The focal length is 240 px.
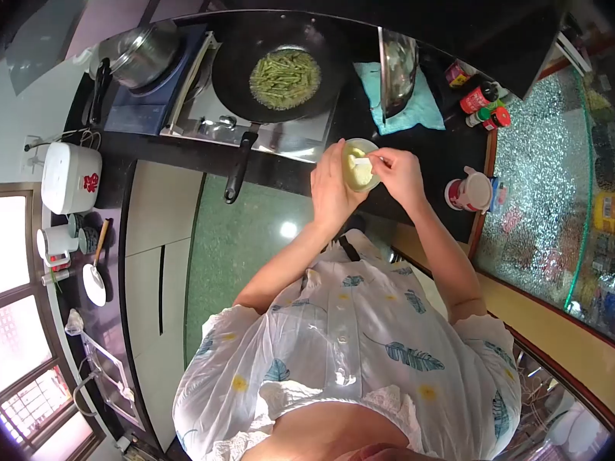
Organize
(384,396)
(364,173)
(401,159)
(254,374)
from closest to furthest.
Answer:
1. (384,396)
2. (254,374)
3. (401,159)
4. (364,173)

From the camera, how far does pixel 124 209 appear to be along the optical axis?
0.762 metres

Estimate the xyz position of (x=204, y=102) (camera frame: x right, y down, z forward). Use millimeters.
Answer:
(-354, -434, 663)

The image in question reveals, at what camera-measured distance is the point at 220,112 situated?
66.7cm

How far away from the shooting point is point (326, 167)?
40.7 centimetres

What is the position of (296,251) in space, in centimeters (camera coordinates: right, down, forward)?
(-1.9, 3.7, 41.7)

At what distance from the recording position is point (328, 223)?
0.418 meters

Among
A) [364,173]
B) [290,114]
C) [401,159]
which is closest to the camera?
[401,159]

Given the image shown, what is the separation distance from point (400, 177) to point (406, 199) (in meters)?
0.038

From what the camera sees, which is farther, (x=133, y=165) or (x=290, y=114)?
(x=133, y=165)

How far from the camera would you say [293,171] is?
68.1 centimetres

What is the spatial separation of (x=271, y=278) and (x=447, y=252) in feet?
1.017

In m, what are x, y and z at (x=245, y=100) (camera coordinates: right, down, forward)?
(-0.161, -0.333, 0.528)

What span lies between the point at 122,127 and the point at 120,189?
11.77 inches

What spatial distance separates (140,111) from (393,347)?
0.862 metres

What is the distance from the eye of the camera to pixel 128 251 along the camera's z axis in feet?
2.807

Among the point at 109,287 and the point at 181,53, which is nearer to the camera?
the point at 181,53

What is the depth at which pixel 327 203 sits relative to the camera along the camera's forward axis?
0.411 meters

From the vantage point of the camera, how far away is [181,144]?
2.248ft

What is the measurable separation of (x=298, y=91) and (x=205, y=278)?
57.31 inches

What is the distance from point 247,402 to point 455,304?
36.6 cm

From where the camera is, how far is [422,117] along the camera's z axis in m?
0.611

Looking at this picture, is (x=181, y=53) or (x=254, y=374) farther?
(x=181, y=53)
